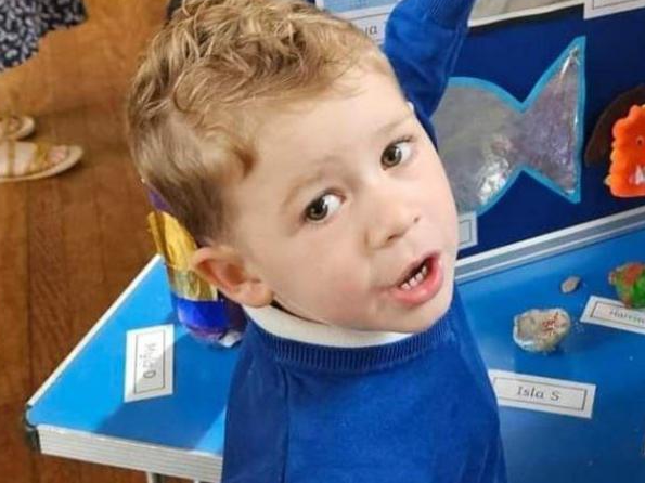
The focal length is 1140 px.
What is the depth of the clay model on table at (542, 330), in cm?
109.2
